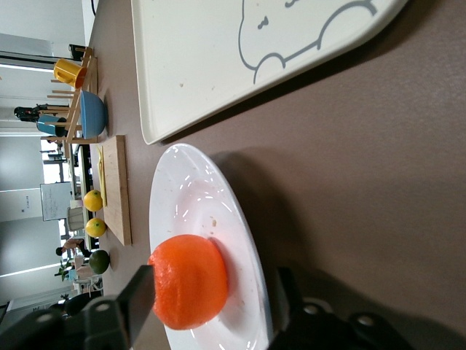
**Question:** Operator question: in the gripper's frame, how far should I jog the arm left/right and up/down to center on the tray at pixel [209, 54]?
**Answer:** left 1.0 cm; up 15.3 cm

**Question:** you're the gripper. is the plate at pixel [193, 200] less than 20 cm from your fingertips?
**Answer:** yes

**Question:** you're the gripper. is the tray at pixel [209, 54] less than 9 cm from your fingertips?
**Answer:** no

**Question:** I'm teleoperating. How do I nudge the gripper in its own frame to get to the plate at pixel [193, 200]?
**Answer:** left 2.8 cm; up 2.5 cm; forward 10.8 cm

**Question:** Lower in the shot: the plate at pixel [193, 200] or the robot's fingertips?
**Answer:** the robot's fingertips

